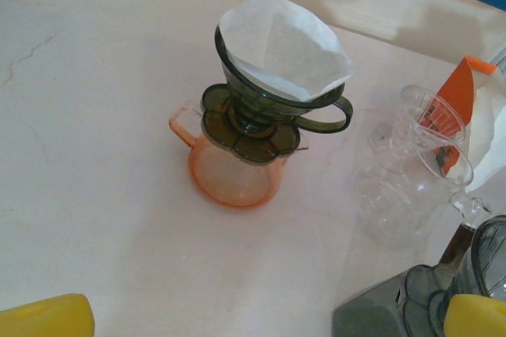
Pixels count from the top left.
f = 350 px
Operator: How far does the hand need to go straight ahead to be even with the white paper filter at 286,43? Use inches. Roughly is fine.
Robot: 9
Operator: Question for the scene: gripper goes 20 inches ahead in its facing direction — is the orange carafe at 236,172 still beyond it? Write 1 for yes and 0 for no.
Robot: 0
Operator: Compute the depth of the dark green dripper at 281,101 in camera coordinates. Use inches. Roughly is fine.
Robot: 10
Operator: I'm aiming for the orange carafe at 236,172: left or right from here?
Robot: left
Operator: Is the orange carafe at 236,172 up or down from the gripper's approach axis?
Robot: down
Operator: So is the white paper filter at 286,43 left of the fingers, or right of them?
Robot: right
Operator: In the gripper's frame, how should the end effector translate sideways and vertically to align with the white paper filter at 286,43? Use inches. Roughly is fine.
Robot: 1 to the right / 2 up
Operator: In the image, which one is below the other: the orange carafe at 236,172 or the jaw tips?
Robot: the jaw tips
